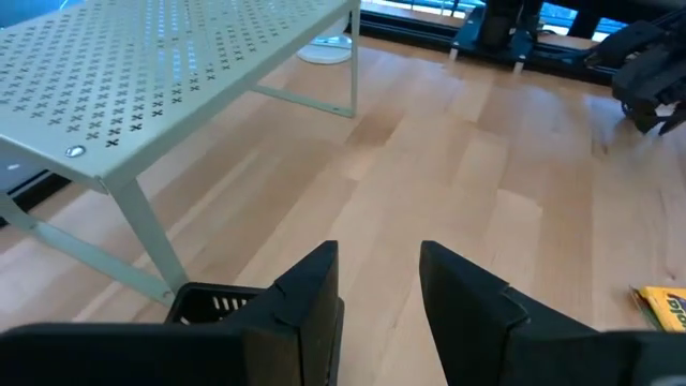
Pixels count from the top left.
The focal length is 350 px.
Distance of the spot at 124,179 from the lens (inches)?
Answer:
7.1 in
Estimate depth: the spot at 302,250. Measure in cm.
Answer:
32.1 cm
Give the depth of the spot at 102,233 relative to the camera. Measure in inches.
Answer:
13.1 in
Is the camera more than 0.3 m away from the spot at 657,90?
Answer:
yep
